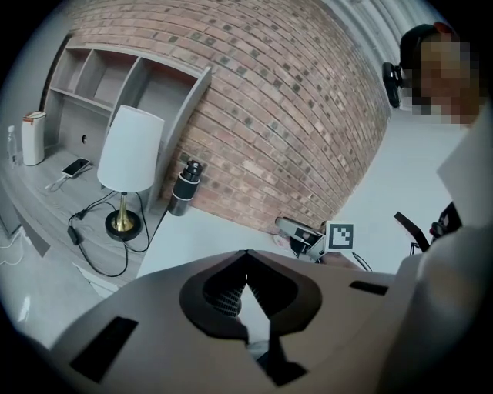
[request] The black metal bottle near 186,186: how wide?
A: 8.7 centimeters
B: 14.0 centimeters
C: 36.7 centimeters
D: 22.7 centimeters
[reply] A
